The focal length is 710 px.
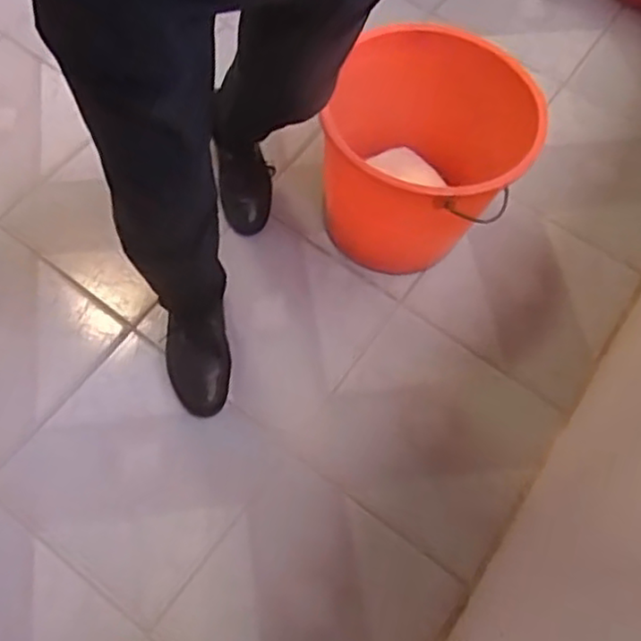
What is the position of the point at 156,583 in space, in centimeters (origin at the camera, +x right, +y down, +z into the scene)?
(-22.4, 35.7, 96.3)

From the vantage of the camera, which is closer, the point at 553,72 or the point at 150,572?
the point at 150,572

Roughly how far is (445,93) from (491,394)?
500 millimetres

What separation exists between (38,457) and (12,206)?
1.515ft

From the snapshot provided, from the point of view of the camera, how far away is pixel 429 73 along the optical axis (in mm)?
1193

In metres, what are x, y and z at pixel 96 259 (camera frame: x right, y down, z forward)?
(-0.379, -0.104, 1.167)

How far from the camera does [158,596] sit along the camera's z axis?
0.957 meters

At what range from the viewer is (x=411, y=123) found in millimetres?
1227

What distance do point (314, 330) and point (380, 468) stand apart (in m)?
0.249

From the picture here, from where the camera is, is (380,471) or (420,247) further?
(420,247)

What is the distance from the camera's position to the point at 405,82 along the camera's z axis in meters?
1.219

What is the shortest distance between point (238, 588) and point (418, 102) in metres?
0.827

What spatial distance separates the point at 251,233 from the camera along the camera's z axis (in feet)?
3.934

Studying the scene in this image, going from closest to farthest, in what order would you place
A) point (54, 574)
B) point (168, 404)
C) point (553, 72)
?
point (54, 574), point (168, 404), point (553, 72)

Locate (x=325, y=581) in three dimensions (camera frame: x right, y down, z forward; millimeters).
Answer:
(5, 353, 978)

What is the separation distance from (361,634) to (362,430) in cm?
27.5

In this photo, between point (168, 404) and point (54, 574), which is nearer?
point (54, 574)

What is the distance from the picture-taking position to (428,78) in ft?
3.918

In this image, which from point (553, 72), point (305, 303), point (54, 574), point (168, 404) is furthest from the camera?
point (553, 72)

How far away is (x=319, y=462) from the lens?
3.429ft

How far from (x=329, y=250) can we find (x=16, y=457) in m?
0.608

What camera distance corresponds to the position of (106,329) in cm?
110.5

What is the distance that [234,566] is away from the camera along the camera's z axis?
97.5 centimetres
